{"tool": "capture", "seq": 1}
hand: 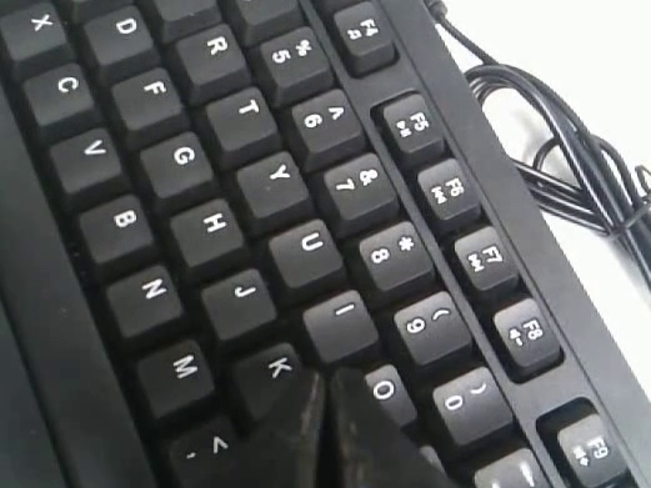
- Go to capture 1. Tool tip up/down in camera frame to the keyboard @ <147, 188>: up
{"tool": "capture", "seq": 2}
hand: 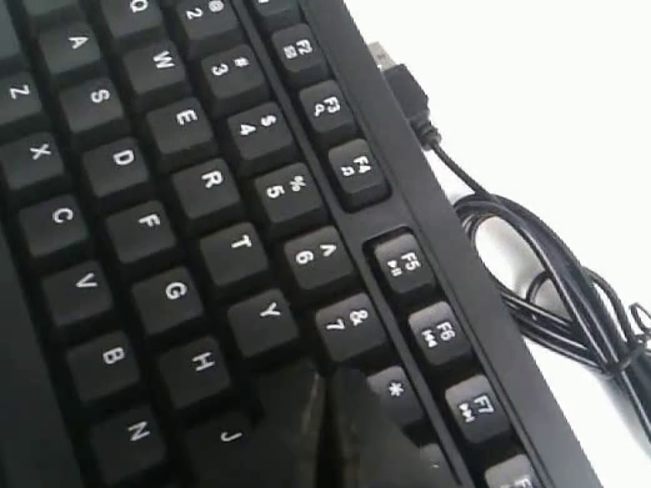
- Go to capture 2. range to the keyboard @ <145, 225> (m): 0.15
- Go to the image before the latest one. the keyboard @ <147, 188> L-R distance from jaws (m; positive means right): -0.04
